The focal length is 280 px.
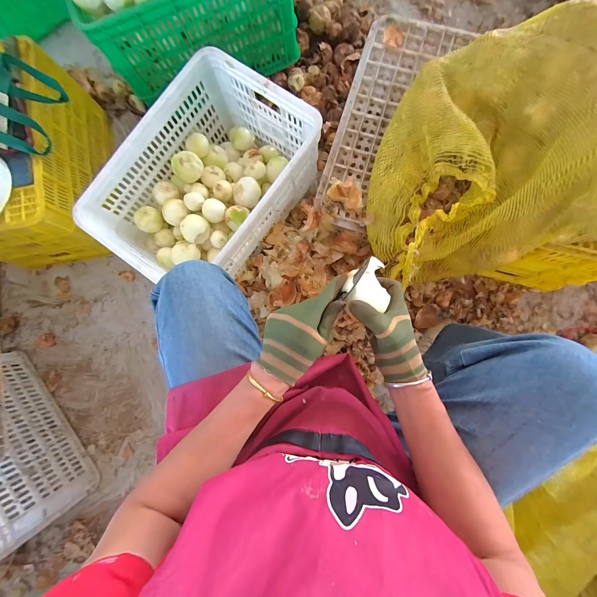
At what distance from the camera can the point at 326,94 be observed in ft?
2.711

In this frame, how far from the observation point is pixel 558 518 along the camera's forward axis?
1.994 feet

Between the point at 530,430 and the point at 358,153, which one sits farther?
the point at 358,153

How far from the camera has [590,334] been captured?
2.465ft

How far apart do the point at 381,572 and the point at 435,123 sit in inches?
24.58

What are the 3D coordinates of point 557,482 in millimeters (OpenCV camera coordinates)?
(574, 407, 621)

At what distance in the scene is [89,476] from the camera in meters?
0.796

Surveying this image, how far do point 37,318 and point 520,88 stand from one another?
4.265 feet

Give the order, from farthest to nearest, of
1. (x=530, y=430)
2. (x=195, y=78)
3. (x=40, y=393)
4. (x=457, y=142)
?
(x=40, y=393)
(x=195, y=78)
(x=457, y=142)
(x=530, y=430)

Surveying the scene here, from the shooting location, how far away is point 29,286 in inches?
33.94

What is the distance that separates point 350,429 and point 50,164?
2.839 feet

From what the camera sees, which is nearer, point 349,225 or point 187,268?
point 187,268

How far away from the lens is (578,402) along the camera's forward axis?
1.012 feet

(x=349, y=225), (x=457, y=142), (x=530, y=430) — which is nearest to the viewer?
(x=530, y=430)

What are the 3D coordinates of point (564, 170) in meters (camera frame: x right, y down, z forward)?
(0.409, -0.196, 0.431)

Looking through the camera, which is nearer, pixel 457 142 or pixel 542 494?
pixel 457 142

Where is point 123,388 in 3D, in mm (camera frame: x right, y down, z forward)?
(-541, 279, 870)

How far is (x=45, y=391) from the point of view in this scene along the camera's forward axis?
822 millimetres

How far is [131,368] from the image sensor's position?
0.864 m

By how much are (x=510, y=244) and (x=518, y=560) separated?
44.3 cm

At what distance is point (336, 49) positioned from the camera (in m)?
0.823

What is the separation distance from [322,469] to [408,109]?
64.2 cm

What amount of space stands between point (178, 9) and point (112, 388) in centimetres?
99.6
